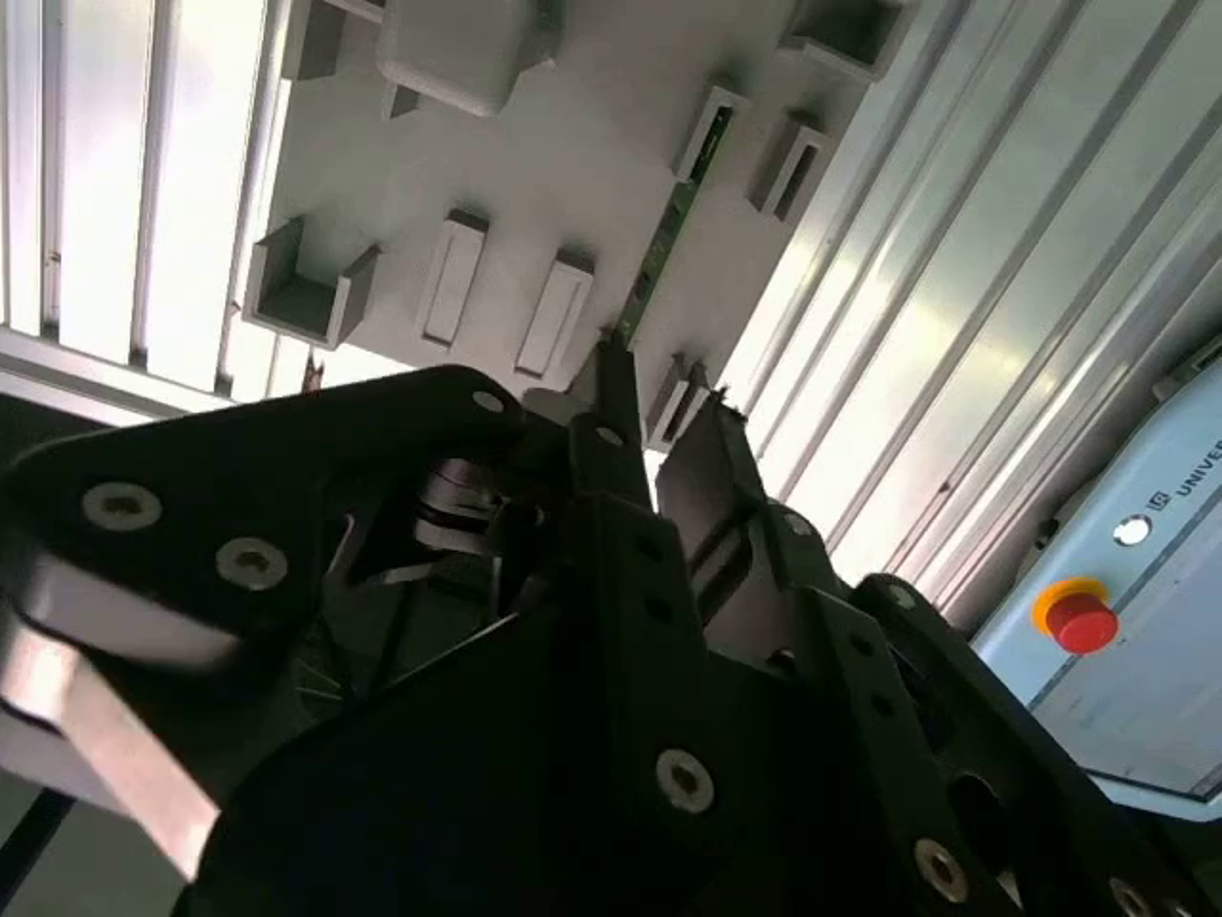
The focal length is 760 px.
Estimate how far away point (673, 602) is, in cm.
8.4
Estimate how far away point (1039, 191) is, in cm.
31.7
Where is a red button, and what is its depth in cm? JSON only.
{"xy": [1083, 625], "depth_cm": 36.0}
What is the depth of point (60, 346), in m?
0.351
